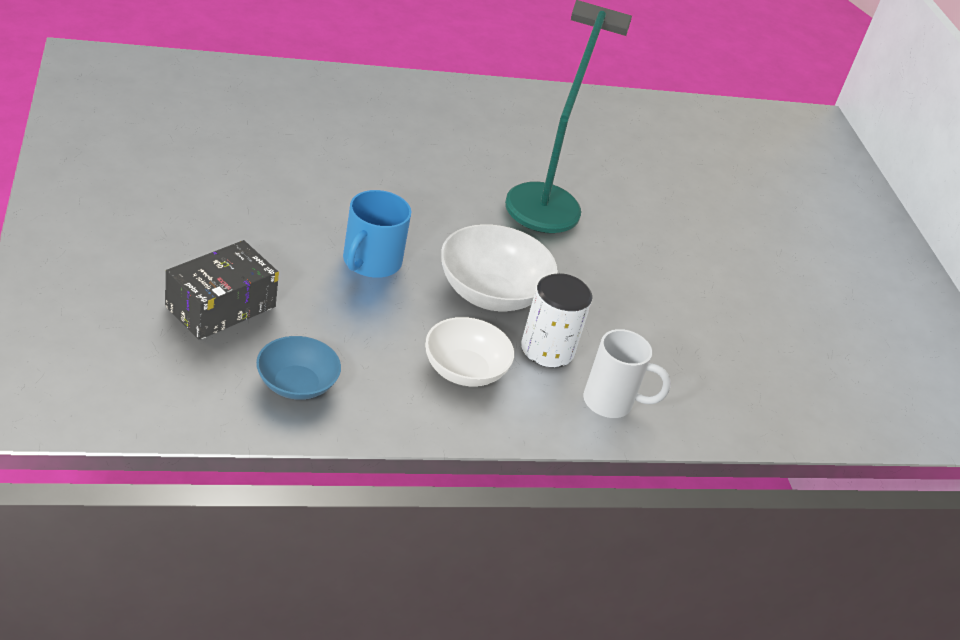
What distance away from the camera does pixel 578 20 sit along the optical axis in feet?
6.176

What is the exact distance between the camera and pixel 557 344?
1593 mm

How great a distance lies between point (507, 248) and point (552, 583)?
0.803 meters

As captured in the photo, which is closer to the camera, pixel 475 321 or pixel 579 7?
pixel 475 321

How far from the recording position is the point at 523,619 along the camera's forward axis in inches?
41.57

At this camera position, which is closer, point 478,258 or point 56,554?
point 56,554

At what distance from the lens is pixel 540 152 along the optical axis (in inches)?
79.45

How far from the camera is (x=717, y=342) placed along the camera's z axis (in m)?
1.731

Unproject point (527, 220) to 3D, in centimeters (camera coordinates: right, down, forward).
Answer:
(7.2, -15.1, 184.2)

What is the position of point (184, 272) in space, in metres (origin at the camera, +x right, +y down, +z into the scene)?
(-0.375, -0.060, 1.541)

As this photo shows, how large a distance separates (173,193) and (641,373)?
73.0cm

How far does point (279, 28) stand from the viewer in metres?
3.448

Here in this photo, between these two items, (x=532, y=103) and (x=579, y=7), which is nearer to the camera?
(x=579, y=7)

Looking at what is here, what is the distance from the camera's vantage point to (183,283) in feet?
5.005

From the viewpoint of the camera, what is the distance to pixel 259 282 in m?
1.561

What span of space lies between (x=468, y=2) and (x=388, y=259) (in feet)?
7.484

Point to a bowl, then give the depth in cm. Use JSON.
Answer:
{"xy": [298, 367], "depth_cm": 153.5}

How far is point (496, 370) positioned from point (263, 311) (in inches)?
12.49
